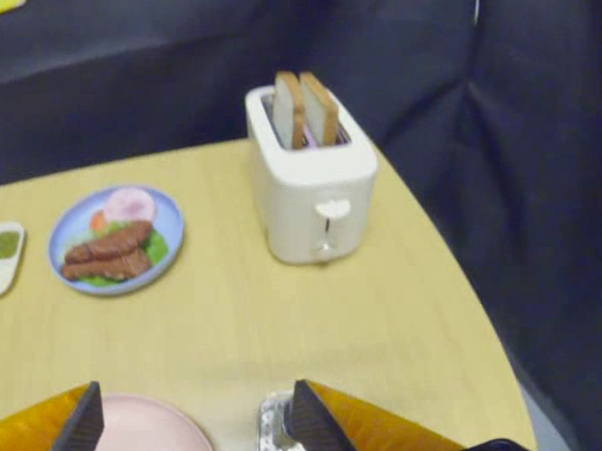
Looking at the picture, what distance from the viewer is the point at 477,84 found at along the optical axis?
84.6 centimetres

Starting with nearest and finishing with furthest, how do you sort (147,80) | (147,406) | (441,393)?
(147,406) < (441,393) < (147,80)

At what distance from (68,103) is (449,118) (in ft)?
2.994

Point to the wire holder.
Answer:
(275,439)

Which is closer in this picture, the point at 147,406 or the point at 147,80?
the point at 147,406

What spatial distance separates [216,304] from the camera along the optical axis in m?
0.448

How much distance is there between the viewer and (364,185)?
0.416 meters

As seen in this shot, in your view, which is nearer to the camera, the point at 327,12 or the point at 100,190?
the point at 100,190

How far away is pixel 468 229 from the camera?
1.067m

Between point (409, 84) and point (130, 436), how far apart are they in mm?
948

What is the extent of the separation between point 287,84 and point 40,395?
526mm

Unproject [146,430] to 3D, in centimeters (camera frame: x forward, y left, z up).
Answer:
(31.8, 14.4, -24.4)

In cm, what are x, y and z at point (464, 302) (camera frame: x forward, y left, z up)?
(48.1, -22.8, -11.5)

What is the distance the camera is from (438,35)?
768 millimetres

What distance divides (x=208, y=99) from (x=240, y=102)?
2.74 inches

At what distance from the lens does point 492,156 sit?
0.902m

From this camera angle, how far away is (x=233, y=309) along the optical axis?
1.466 feet

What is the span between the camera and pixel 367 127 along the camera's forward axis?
91.9 centimetres
